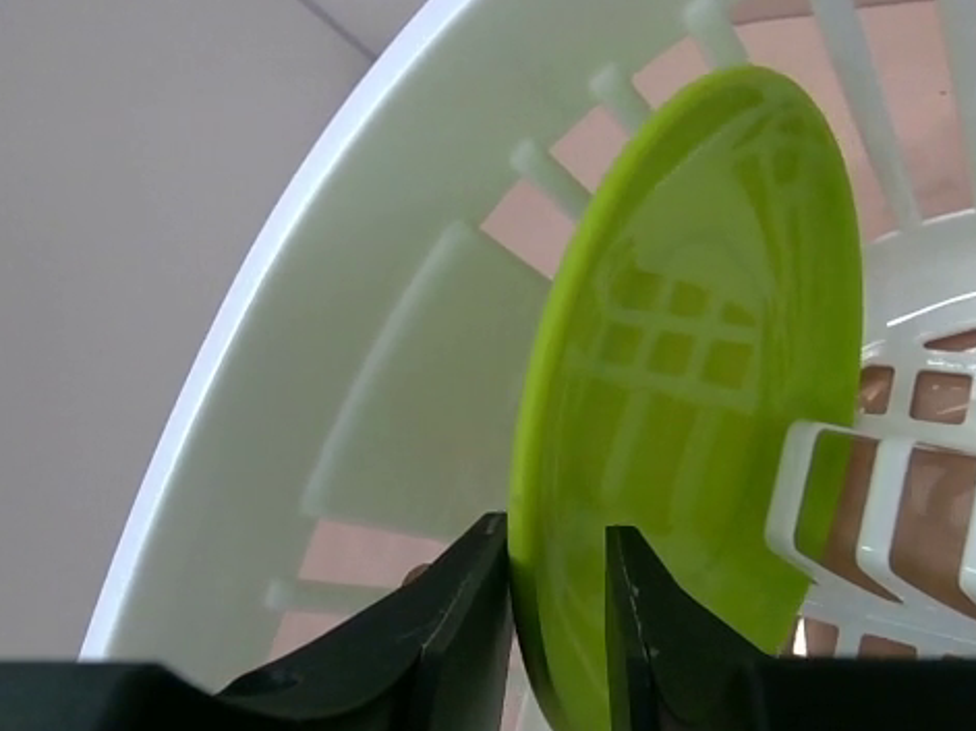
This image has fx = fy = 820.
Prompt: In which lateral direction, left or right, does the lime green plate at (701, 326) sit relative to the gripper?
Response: Right.

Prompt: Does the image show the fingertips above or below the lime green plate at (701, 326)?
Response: Below.

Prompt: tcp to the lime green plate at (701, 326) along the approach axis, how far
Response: About 0.047 m.

